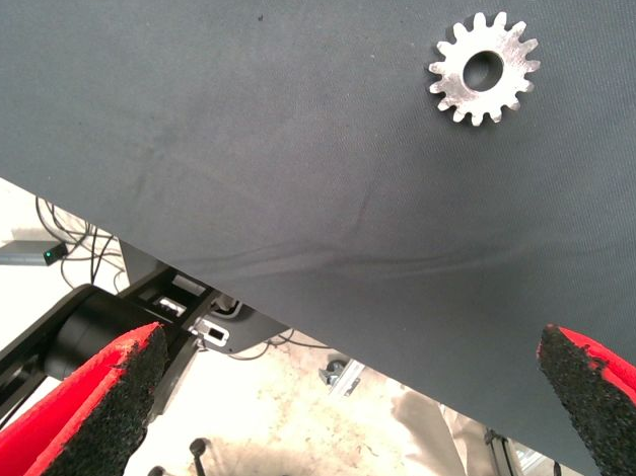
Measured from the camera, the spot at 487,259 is 21.1 cm away.
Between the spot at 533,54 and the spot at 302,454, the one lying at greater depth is the spot at 302,454.
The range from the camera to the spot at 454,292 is 22.2 cm.
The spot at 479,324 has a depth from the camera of 22.9 cm.
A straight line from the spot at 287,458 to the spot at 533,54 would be 185.3 cm long.
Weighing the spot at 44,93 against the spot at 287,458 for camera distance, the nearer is the spot at 44,93.
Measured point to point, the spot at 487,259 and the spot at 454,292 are 2.6 cm apart.
